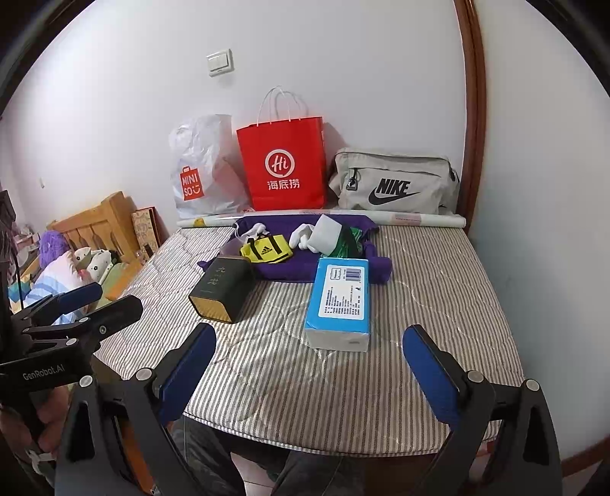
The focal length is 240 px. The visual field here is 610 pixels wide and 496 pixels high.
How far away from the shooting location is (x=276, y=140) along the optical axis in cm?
57.6

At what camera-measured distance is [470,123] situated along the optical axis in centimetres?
52.1

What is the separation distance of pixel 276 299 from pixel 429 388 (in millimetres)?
376

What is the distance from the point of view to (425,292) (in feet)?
1.354

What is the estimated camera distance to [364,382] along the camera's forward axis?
0.967 ft

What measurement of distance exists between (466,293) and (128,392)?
51.0cm

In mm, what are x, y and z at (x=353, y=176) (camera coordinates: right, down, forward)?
(119, -231, 611)

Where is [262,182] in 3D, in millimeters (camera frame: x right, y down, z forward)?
(-141, -231, 662)

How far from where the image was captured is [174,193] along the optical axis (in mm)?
668

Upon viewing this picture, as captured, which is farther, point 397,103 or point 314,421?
point 397,103

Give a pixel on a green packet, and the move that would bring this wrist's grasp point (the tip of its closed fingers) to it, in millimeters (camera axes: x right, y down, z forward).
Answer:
[349,240], offset (82, -77, 364)

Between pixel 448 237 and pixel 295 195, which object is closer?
pixel 448 237

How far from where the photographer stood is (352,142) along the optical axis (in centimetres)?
66.5

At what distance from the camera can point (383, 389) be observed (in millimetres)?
281

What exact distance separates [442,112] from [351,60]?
1.061 feet

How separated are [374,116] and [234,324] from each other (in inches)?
26.60

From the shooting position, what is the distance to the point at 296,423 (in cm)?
25.4
